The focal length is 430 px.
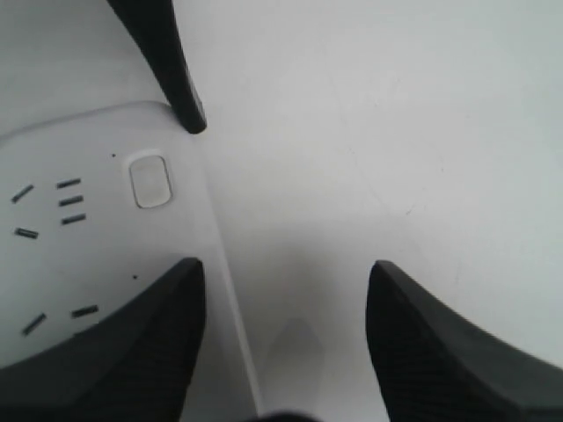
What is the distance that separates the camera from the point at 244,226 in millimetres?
156

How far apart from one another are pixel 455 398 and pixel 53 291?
108 millimetres

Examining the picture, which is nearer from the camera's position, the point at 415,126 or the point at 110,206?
the point at 110,206

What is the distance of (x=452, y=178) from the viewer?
0.165 m

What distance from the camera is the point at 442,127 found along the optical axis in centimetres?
17.1

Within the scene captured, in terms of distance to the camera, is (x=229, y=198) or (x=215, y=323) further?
(x=229, y=198)

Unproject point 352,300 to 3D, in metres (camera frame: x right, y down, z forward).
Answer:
(0.025, 0.037, 0.149)

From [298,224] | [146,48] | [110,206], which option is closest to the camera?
[146,48]

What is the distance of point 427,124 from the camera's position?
17.2 cm

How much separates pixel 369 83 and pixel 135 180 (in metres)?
0.100

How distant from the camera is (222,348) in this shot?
123 millimetres

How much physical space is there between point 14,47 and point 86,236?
0.328ft

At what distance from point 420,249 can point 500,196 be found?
0.038m

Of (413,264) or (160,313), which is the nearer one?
(160,313)

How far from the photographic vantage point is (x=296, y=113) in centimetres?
17.1

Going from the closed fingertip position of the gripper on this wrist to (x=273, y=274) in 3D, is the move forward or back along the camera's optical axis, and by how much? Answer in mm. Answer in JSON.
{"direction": "forward", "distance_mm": 30}

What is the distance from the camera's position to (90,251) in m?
0.128

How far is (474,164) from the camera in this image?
167mm

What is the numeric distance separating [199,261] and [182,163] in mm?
39

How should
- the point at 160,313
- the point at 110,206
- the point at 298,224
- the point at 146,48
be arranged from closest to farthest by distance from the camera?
the point at 160,313 < the point at 146,48 < the point at 110,206 < the point at 298,224

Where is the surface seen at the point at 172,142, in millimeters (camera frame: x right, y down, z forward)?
(-35, -16, 142)

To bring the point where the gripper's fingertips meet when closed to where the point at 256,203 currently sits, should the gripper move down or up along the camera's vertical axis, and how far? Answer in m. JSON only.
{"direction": "up", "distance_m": 0.029}

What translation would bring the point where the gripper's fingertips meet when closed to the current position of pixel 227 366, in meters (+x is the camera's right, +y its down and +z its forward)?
(-0.016, 0.015, 0.001)

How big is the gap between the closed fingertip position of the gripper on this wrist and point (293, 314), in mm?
28

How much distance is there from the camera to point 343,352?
0.472ft

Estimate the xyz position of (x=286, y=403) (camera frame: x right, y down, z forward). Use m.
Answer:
(0.002, 0.066, 0.137)
